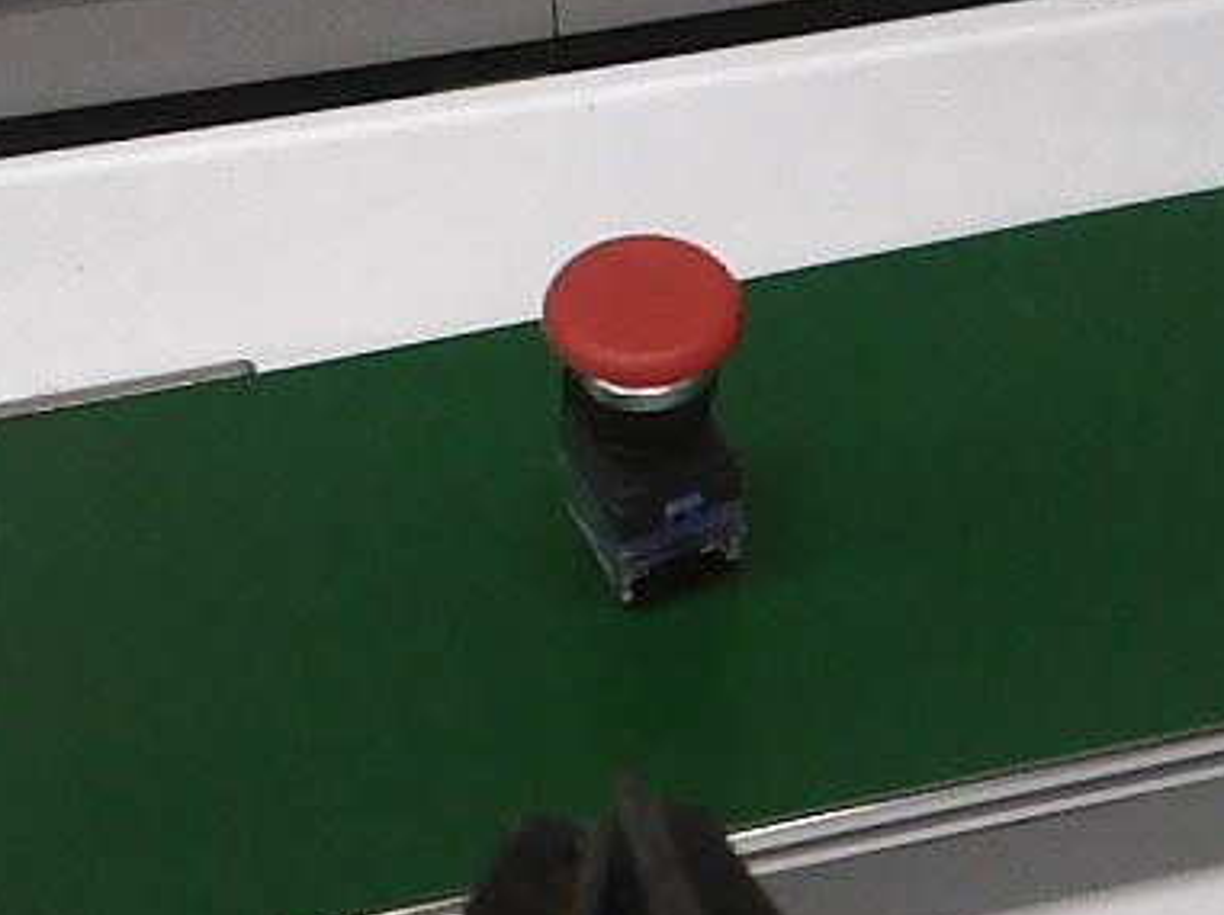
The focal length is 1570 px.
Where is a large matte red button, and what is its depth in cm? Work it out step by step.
Position in the image: (644, 306)
Edge pixels: (544, 311), (740, 311)
Size in pixels = 740 - 544 = 196 px
Real size ≈ 3.6 cm
Distance from the camera = focal length · real size / size in pixels = 1570 · 3.6 / 196 = 28.8 cm
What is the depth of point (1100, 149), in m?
0.526
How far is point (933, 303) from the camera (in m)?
0.393
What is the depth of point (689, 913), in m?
0.098
